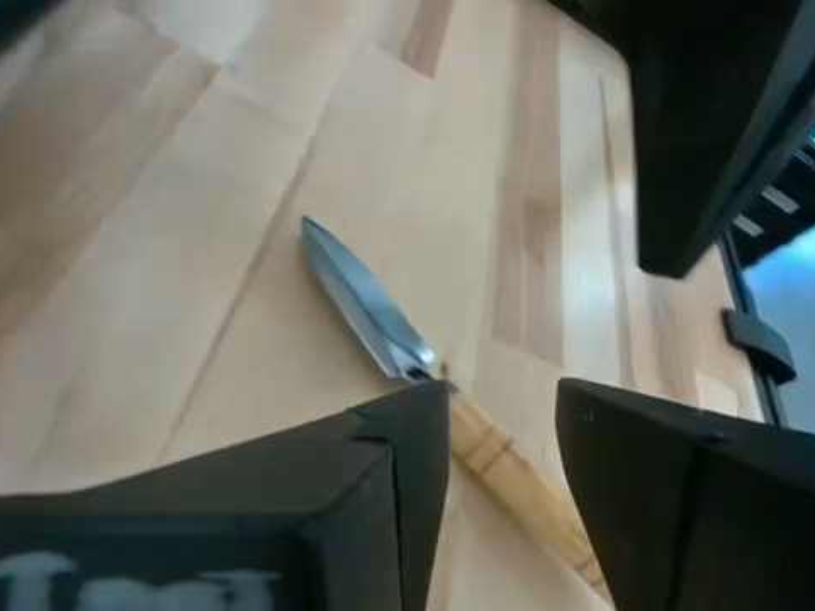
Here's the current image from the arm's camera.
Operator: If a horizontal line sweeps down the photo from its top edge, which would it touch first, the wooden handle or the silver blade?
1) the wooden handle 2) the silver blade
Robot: 2
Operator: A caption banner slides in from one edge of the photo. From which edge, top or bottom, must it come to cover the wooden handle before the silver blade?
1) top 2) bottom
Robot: 2
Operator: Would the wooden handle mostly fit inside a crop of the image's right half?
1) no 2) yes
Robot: 2
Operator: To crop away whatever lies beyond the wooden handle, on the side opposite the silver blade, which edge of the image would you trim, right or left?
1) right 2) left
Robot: 1
